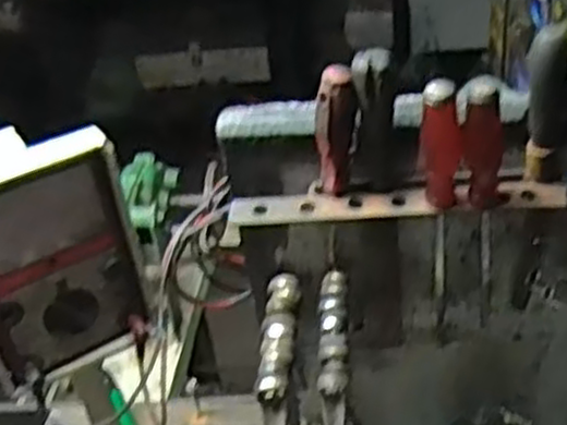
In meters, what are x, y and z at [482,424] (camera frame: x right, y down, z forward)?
(0.177, 0.189, 0.727)

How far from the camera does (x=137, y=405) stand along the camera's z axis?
0.793m

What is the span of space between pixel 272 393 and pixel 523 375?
0.266 meters

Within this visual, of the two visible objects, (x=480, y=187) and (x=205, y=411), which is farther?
(x=205, y=411)

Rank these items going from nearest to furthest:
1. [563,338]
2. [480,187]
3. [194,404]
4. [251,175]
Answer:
[480,187], [251,175], [563,338], [194,404]

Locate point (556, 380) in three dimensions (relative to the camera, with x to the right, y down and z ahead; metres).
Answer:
(0.241, 0.149, 0.715)

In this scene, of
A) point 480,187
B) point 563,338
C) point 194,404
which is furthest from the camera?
point 194,404

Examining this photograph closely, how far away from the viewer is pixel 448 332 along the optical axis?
0.685 metres

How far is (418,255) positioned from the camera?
2.087 ft

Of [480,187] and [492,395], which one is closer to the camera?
[480,187]

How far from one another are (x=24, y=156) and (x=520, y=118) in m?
0.333

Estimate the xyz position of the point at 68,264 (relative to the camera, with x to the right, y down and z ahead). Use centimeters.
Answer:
(-15.4, 3.7, 60.4)

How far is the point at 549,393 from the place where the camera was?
0.726 metres

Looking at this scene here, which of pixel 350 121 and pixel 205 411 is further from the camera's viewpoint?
pixel 205 411

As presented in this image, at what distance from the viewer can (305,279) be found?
2.137 ft

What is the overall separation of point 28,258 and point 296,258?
0.639 ft

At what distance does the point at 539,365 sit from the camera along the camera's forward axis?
707mm

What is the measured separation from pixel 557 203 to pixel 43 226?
0.355 meters

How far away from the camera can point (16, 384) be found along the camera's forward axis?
0.625m

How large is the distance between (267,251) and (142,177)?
477mm

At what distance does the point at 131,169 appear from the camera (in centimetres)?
106.8

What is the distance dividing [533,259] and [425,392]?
0.184 m

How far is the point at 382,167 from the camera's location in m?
0.568
